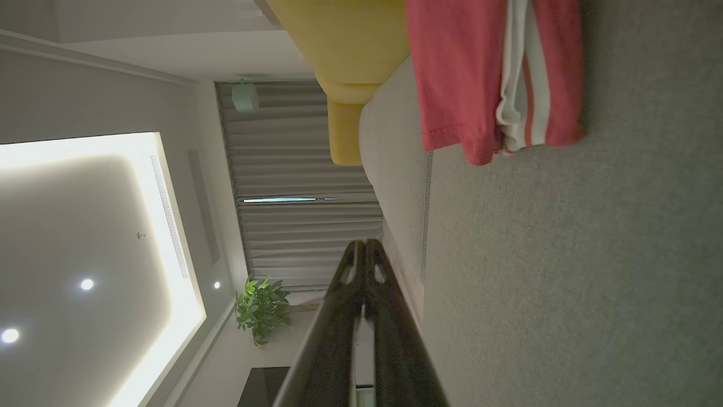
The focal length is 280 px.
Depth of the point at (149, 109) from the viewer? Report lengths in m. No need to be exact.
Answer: 2.55 metres
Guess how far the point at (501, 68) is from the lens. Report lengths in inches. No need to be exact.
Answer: 6 inches
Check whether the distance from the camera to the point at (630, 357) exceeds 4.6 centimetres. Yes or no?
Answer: Yes
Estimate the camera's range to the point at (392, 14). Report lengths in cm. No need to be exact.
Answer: 50 centimetres
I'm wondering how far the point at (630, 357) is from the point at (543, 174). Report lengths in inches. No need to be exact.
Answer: 4 inches
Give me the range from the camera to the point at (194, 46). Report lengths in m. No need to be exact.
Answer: 1.75 metres
